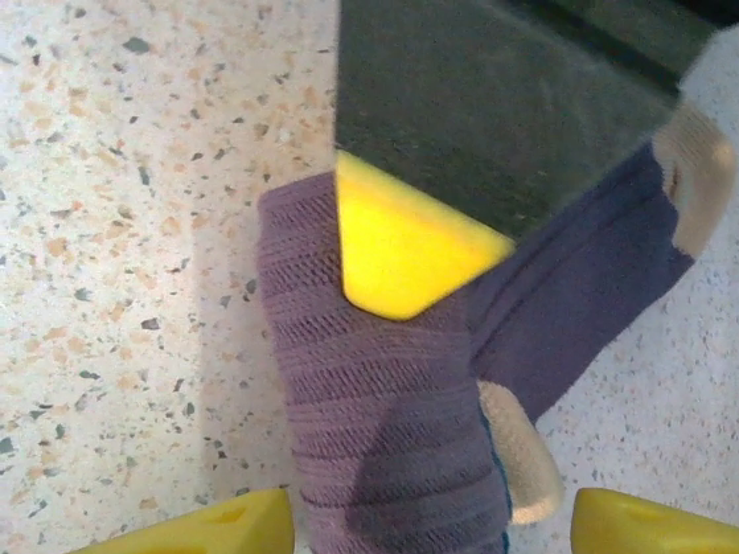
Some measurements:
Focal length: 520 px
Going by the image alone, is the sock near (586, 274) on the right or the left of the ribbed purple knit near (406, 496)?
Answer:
Right
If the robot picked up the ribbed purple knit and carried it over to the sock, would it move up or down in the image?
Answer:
Up
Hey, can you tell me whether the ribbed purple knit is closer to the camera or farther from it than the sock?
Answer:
Closer
